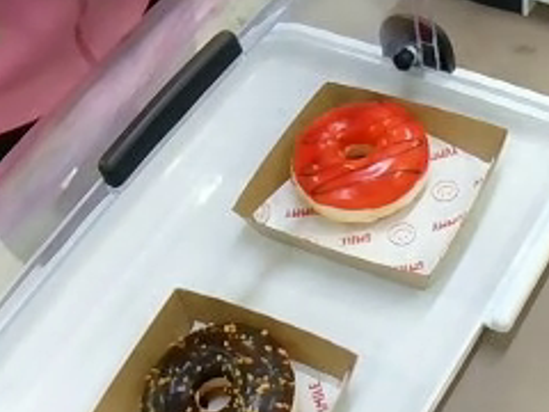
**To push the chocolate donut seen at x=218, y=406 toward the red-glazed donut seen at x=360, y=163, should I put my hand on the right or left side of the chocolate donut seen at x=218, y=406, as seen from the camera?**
left

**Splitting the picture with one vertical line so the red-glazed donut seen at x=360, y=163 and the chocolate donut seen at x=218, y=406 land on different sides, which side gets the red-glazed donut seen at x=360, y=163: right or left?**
right

